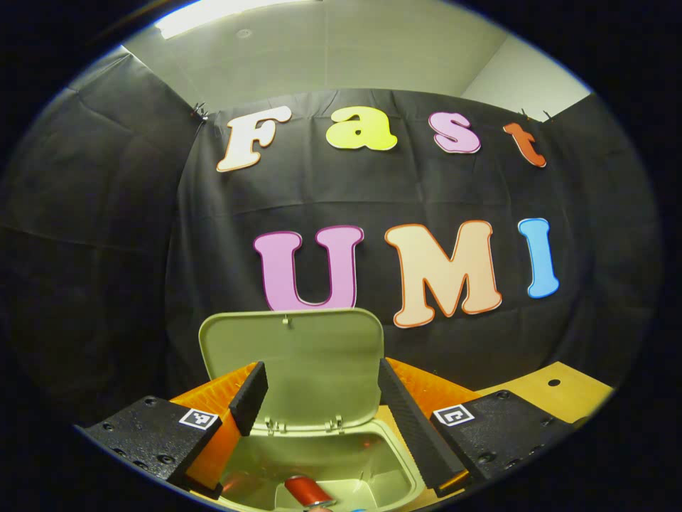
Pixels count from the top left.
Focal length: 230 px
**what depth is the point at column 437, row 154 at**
around 612 mm

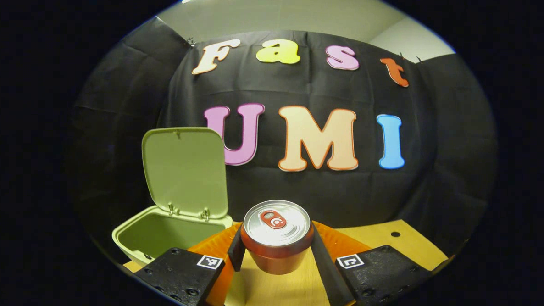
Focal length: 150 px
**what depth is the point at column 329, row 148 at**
around 573 mm

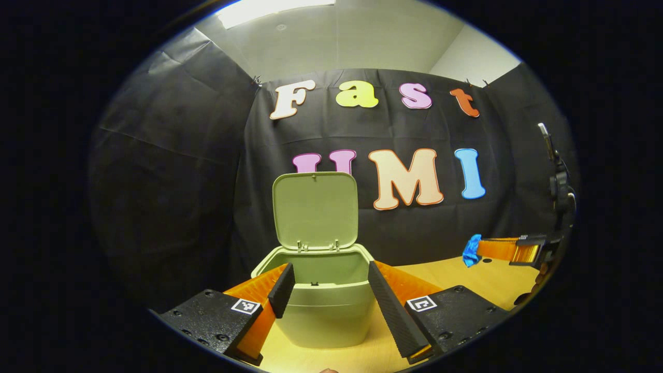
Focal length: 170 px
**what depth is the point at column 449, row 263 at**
around 574 mm

